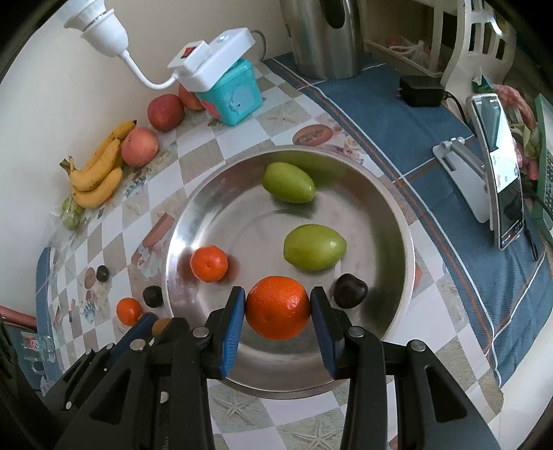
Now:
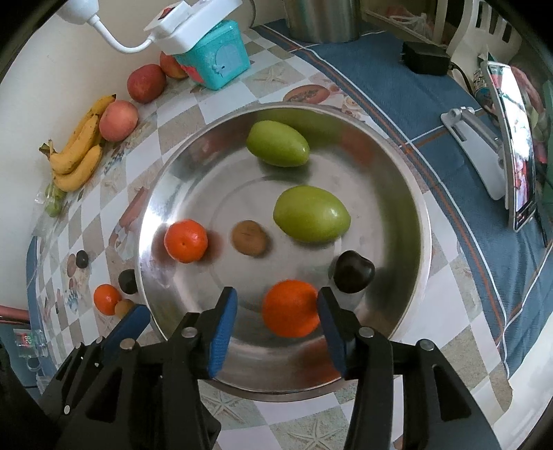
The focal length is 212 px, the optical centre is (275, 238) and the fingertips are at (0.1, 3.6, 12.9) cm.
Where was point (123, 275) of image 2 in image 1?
[148, 290]
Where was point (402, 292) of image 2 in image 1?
[390, 307]
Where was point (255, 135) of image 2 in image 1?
[270, 175]
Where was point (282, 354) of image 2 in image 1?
[288, 360]
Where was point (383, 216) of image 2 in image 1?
[375, 243]
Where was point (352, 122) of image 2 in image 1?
[350, 163]
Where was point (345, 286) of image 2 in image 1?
[342, 303]
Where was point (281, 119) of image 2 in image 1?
[291, 161]
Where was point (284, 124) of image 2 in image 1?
[294, 165]
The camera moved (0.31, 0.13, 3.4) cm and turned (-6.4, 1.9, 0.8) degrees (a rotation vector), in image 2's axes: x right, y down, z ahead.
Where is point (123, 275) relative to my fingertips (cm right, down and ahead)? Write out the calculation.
Match in image 1: (148, 290)
Lens distortion: too large to triangulate
Estimated depth ≈ 17.7 cm
Right of the camera ≈ -15.7 cm
Down from the camera ≈ 3.8 cm
Offset = (right, down, depth) - fingertips = (-15.7, 3.8, 17.7) - (0.1, 3.6, 12.9) = (-15.8, 0.2, 4.8) cm
Between the fingers? no
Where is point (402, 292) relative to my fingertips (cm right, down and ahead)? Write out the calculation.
Match in image 1: (390, 307)
Lens distortion: significant, but it mostly cancels in the depth
With the camera's turn undone = (390, 307) rotated by (6.4, -1.9, -0.8) degrees = (379, 279)
Parallax in x = 379 - 402 = -23 px
Pixels from centre = 379 - 275 = 104 px
Depth = (focal length × move right - pixels from centre × move ahead) / parallax = (212 × 0.31 - 104 × 3.4) / (-23) = (65.72 - 353.6) / (-23) = -287.88 / (-23) = 12.5 cm
Right of the camera ≈ 8.9 cm
Down from the camera ≈ 3.8 cm
Offset = (right, down, depth) - fingertips = (8.9, 3.8, 12.5) - (0.1, 3.6, 12.9) = (8.8, 0.2, -0.4) cm
Between the fingers? no
